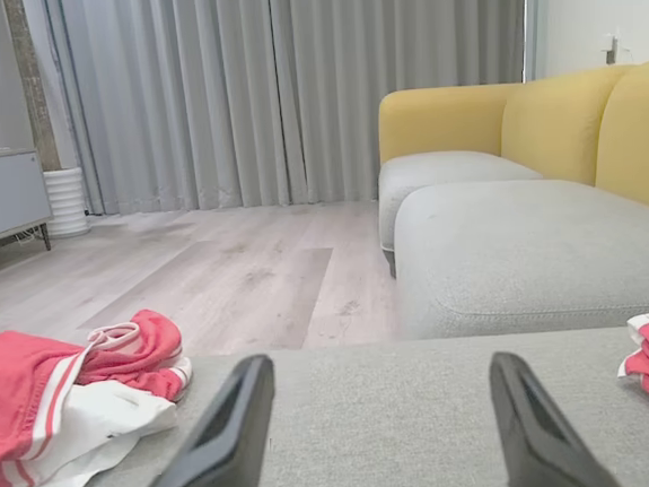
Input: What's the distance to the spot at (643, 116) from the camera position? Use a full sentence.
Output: The photo places the spot at (643, 116) at a depth of 1.34 m.
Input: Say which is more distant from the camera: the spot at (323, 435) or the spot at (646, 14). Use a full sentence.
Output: In terms of distance to the camera, between the spot at (323, 435) and the spot at (646, 14) the larger belongs to the spot at (646, 14).
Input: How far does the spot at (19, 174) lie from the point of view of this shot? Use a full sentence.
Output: The distance between the lens and the spot at (19, 174) is 2.75 m.
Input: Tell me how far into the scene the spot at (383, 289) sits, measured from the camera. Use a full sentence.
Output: The spot at (383, 289) has a depth from the camera of 1.86 m.
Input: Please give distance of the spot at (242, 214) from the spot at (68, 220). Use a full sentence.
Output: The distance of the spot at (242, 214) from the spot at (68, 220) is about 0.99 m.
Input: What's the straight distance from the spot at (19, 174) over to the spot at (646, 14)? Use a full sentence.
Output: The 3D distance between the spot at (19, 174) and the spot at (646, 14) comes to 2.70 m.
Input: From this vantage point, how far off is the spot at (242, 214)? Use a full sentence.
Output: The distance from the camera to the spot at (242, 214) is 3.64 m.
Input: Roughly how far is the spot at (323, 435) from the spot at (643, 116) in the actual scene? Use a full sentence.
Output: The spot at (323, 435) and the spot at (643, 116) sit about 1.34 m from each other.
